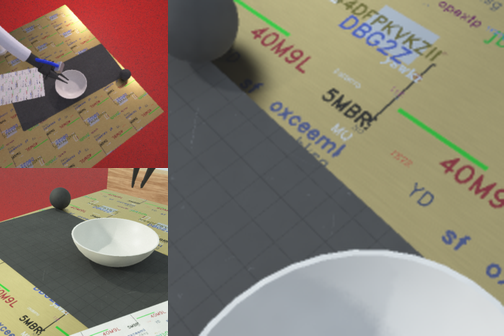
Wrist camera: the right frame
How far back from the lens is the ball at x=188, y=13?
36.1 centimetres
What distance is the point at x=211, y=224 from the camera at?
33.1 centimetres
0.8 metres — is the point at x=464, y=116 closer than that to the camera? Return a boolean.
True
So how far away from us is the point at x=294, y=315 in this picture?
25.5 centimetres
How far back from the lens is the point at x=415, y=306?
24.7 centimetres
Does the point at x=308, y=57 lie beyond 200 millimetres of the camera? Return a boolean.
True
